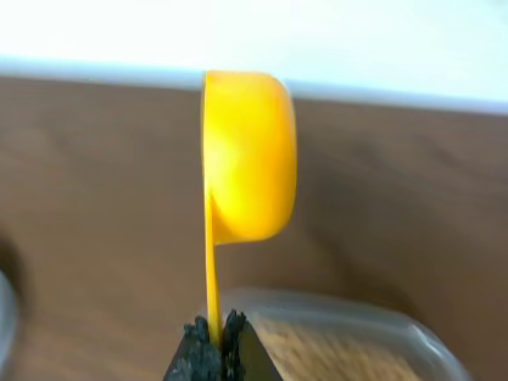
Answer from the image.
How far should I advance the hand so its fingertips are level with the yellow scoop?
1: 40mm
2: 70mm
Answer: 1: 40mm
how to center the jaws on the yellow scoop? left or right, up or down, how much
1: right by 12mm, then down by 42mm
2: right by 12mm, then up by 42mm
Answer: 2: right by 12mm, then up by 42mm
